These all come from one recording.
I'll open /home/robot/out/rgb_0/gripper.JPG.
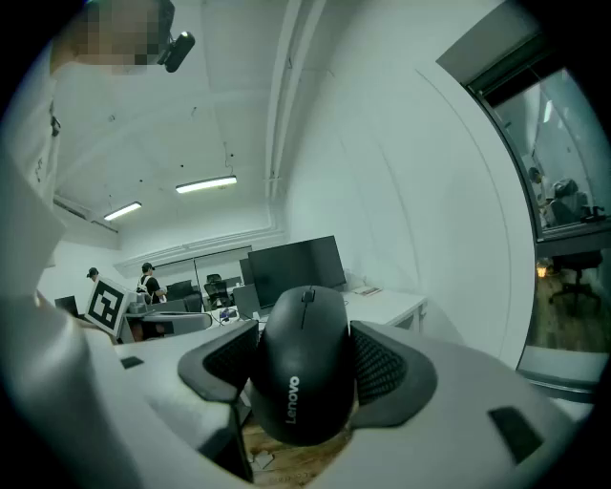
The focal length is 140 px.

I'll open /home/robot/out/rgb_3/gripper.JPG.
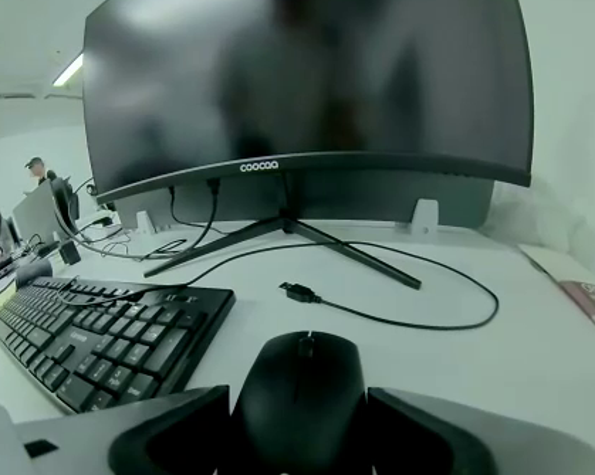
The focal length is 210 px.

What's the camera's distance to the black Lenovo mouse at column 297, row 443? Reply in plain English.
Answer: Roughly 6.1 cm from the viewpoint.
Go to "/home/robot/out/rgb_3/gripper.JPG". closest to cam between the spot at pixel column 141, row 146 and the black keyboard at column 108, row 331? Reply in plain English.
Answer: The black keyboard at column 108, row 331 is nearer the lens.
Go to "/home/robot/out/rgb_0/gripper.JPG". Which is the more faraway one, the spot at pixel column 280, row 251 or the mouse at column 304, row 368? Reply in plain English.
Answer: The spot at pixel column 280, row 251 is further.
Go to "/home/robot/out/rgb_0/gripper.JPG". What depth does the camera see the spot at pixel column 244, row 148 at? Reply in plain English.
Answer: It's about 222.7 cm away.
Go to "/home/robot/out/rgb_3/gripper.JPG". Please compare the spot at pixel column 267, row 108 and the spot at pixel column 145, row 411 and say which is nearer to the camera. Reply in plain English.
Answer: The spot at pixel column 145, row 411 is the nearer one.
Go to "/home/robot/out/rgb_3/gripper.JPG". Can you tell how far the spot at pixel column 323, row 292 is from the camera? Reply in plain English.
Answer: Looks like 19.0 cm.
